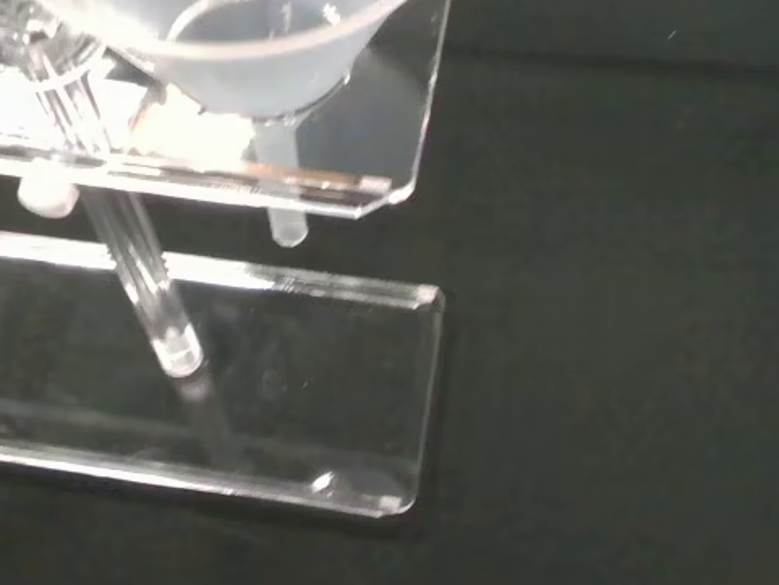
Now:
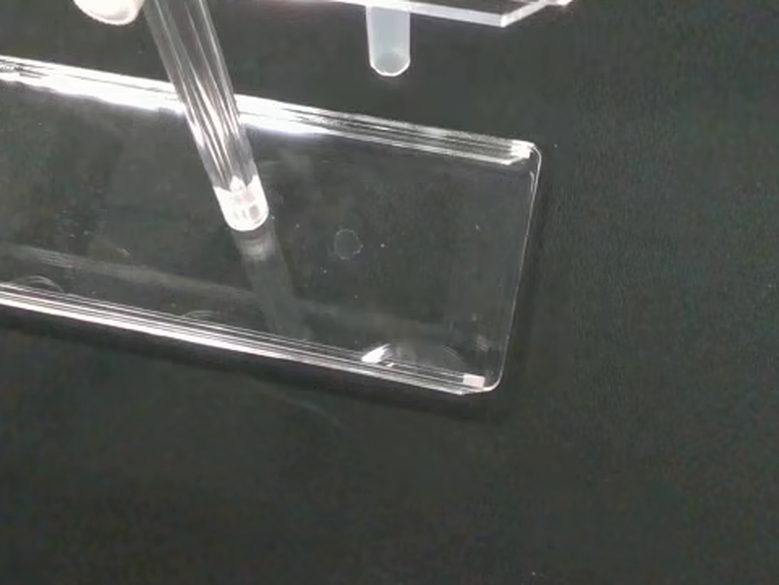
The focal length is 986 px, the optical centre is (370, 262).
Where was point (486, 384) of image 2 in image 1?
[401, 506]
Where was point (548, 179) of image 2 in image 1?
[452, 317]
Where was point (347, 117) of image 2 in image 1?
[271, 270]
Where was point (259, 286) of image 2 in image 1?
[197, 424]
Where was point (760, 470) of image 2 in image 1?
[646, 573]
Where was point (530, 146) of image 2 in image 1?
[435, 289]
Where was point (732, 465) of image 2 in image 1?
[621, 569]
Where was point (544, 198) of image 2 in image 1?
[449, 334]
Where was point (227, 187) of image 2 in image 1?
[162, 338]
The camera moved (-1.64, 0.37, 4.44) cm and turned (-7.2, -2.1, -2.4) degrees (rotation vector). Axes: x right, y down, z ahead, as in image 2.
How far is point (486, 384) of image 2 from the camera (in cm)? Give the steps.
In image 1: (401, 506)
Lens distortion: small
Without the rotation = (401, 506) rotated by (7.2, 2.1, 2.4) degrees = (429, 380)
Disparity in x = 429 - 486 = -57 px
Pixels from centre = 429 - 370 = 59 px
Depth = (focal length · move right - pixels from centre · move ahead) / disparity = (986 · (-1.64) - 59 · 4.44) / (-57) = (-1617.04 - 261.96) / (-57) = -1879 / (-57) = 33.0 cm
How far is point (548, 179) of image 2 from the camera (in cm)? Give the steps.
In image 1: (452, 317)
Lens distortion: small
Without the rotation = (452, 317) rotated by (7.2, 2.1, 2.4) degrees = (489, 197)
Disparity in x = 489 - 548 = -59 px
Pixels from centre = 489 - 370 = 119 px
Depth = (focal length · move right - pixels from centre · move ahead) / disparity = (986 · (-1.64) - 119 · 4.44) / (-59) = (-1617.04 - 528.36) / (-59) = -2145.4 / (-59) = 36.4 cm
